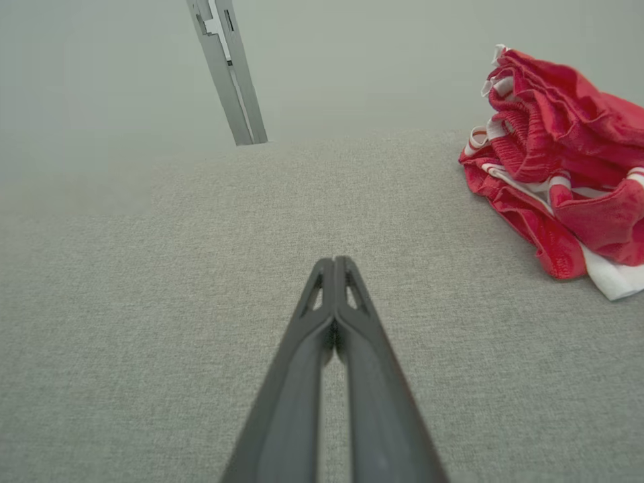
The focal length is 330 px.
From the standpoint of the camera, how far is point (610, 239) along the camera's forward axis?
182 mm

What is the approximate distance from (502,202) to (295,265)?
6.58 inches

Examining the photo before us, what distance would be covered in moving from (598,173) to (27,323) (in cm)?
40.0

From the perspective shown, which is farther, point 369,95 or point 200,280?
point 369,95

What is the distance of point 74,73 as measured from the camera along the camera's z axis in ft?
2.212

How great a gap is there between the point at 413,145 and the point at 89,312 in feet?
1.123

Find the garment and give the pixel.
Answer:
[610,168]

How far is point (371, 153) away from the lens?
1.194ft

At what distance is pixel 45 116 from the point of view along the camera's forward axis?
732mm

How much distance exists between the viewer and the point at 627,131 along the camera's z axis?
16.5cm

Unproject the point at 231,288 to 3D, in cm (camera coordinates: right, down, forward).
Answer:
(-6.5, 3.4, 23.5)

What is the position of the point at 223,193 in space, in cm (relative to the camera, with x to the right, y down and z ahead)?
(-10.0, -4.9, 33.5)

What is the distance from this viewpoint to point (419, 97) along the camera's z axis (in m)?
0.702

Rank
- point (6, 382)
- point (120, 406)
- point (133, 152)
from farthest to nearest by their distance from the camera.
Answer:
point (133, 152)
point (6, 382)
point (120, 406)

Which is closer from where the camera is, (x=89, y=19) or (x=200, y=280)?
(x=200, y=280)

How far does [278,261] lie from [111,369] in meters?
0.127

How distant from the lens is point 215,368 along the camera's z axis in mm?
194

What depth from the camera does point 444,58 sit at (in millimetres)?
652
